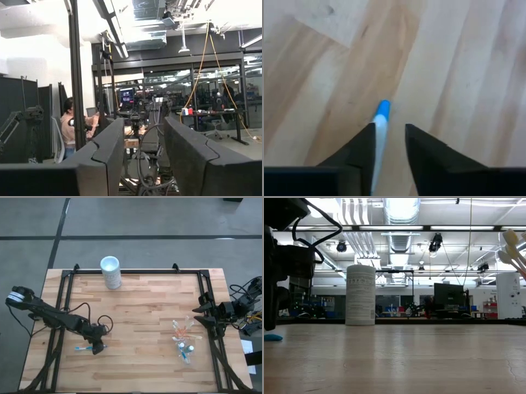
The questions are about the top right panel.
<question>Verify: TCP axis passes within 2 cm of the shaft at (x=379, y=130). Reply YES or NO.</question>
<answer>YES</answer>
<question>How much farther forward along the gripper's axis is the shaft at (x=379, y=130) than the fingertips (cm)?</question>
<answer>1.2 cm</answer>
